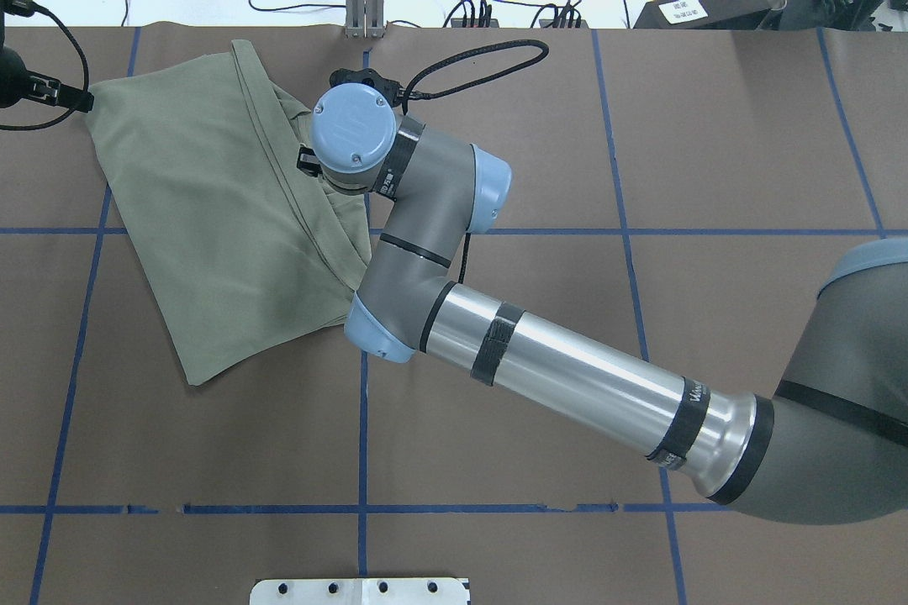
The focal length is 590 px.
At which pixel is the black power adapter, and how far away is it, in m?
(655, 13), 1.115 m
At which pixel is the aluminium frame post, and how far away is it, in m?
(364, 18), 0.990 m
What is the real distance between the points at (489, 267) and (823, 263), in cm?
50.9
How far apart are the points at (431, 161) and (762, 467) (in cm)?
36.4
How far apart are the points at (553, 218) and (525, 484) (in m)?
0.40
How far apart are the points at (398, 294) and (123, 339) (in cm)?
47.6
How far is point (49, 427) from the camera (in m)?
0.79
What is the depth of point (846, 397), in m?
0.43
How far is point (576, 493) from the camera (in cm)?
76.7
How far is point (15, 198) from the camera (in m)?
0.91
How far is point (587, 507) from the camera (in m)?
0.76
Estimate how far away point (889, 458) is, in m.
0.42
